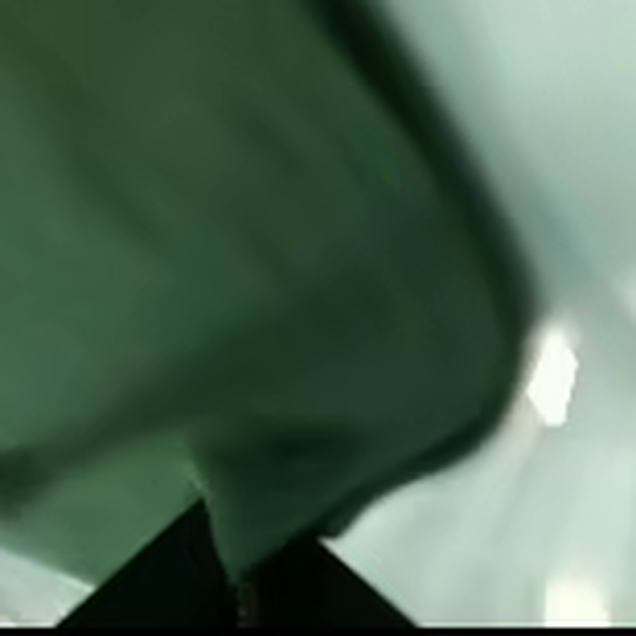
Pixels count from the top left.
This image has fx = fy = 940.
How far into the scene is point (219, 22), counting from the camera? Roughly is fine. Tell me briefly.
Depth: 14 centimeters.

Straight-line distance, point (219, 22) to point (560, 465)? Roughly is fine. Tell me briefly.
About 10 centimeters apart.

Depth comparison between point (494, 498) and point (379, 231): which is farther? Tell me briefly.
It would be point (494, 498).

Give me the range from the camera to point (334, 281). Roughly is fine. Tell me briefly.
About 17 centimeters from the camera.

Point (560, 465) is how far from the camera? Roughly is fine. Tell me briefly.
Approximately 17 centimeters.

Work out how far point (539, 145) is from the camera's viewpoint. Roughly is fine. Tell me briefly.
13 centimeters, roughly.

From where this photo was taken, how far away is point (129, 313)? Roughly is fine. Tell me briefly.
19 centimeters or so.

distance from point (494, 498) to point (334, 281)? Roughly is fine. Tell me briefly.
Around 6 centimeters, point to point.

